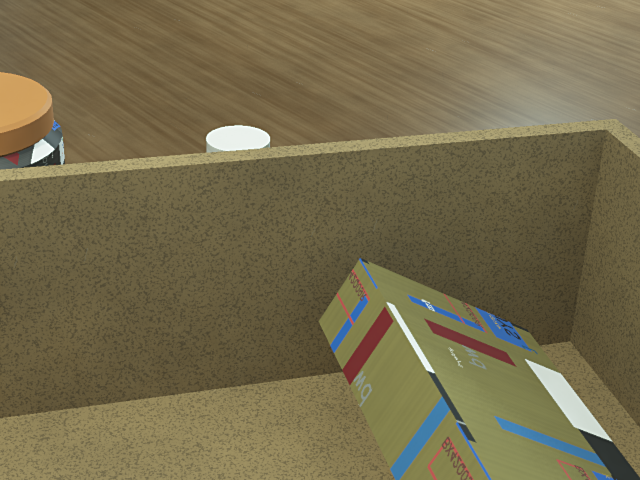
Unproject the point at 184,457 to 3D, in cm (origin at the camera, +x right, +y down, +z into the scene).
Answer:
(-5.8, 9.4, 48.7)

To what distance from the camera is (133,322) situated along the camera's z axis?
1.641 ft

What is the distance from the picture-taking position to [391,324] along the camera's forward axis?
0.445 meters

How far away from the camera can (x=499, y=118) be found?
0.831 m

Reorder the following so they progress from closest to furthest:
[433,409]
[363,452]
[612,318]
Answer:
1. [433,409]
2. [363,452]
3. [612,318]

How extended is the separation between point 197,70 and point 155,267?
17.02 inches

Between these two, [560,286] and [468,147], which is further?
[560,286]

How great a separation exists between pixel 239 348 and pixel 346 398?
5.5 cm

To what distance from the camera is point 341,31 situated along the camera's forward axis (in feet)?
3.245

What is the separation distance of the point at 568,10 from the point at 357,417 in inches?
25.96

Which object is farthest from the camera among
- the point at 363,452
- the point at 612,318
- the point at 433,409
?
the point at 612,318

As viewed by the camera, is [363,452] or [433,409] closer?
[433,409]

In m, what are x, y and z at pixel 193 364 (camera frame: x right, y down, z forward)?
(-0.058, 0.057, 0.520)

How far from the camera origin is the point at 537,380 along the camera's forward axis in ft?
1.553

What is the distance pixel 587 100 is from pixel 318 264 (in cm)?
42.8

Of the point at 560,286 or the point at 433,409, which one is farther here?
the point at 560,286

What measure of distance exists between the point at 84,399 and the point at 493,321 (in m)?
0.188

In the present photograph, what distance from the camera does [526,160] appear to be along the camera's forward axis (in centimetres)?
51.4

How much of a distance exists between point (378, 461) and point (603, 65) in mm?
549

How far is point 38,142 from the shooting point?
538 millimetres

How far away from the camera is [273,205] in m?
0.490

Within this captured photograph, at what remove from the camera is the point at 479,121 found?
825mm

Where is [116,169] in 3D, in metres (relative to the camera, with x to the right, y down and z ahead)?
(-0.083, -0.029, 0.464)
